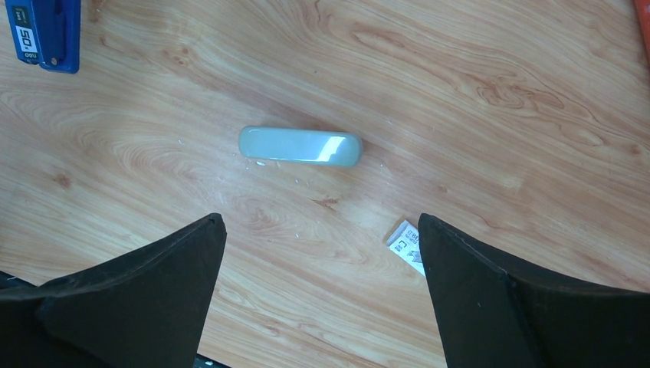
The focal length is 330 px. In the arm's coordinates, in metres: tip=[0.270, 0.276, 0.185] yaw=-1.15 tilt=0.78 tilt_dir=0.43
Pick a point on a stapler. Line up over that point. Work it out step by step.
Stapler: pixel (44, 19)
Where the gripper would land: (320, 184)
Gap right in the picture ≈ -0.229 m
Gap up in the picture ≈ 0.144 m
Picture right, in the arm's axes = (cos(yaw), sin(yaw)) = (cos(-1.15), sin(-1.15)) = (0.408, -0.913)
Picture up, in the arm's axes = (-sin(yaw), cos(yaw)) = (0.913, 0.408)
Move = gap right * picture right + gap up * picture up = -0.229 * (0.408, -0.913) + 0.144 * (0.913, 0.408) = (0.038, 0.268) m
New position = tip + move = (0.270, 0.276) + (0.038, 0.268) = (0.308, 0.544) m
Length of the move = sqrt(0.038^2 + 0.268^2) = 0.271 m
Already lined up (within 0.02 m)? 0.271 >= 0.02, so no
